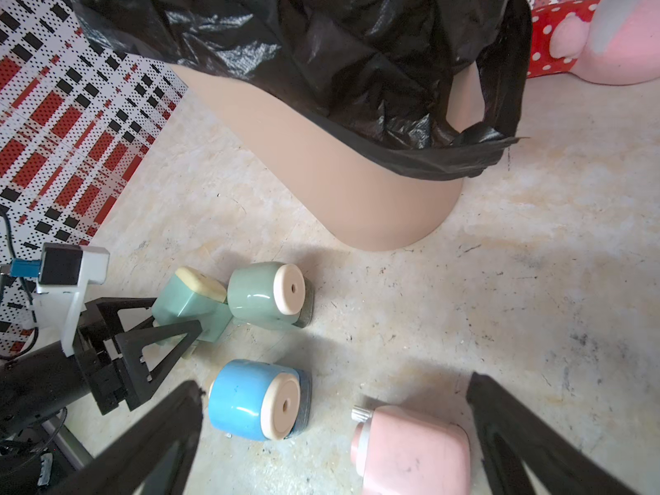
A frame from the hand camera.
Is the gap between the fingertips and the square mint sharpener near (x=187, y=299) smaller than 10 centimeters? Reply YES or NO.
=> NO
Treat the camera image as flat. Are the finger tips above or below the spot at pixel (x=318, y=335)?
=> below
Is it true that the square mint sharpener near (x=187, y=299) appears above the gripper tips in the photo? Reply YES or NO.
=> YES
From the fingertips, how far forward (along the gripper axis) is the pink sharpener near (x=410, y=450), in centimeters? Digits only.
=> 4.5
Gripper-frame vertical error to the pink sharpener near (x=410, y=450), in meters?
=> 0.109 down
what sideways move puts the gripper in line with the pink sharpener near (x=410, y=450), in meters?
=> 0.051 to the right
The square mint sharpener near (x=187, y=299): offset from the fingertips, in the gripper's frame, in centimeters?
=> 16.9 to the left, then 10.7 down, then 19.4 forward
